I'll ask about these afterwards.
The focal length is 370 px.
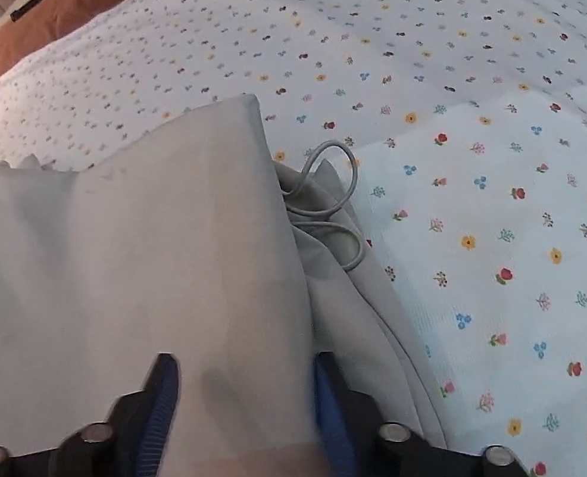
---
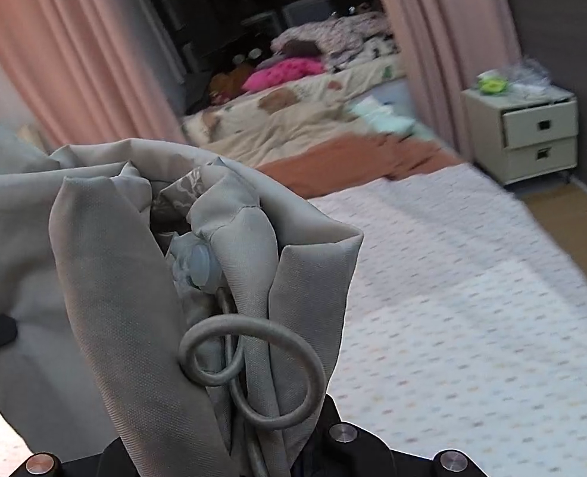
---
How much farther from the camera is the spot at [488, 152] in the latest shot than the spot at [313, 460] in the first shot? 1365 mm
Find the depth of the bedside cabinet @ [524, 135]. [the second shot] 1217 mm
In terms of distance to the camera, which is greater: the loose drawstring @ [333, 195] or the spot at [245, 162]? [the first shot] the loose drawstring @ [333, 195]
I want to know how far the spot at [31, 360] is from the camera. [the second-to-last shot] 171 mm
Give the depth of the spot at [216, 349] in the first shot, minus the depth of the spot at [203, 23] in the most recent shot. -1662 mm
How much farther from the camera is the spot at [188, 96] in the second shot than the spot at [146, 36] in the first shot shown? 1830 mm
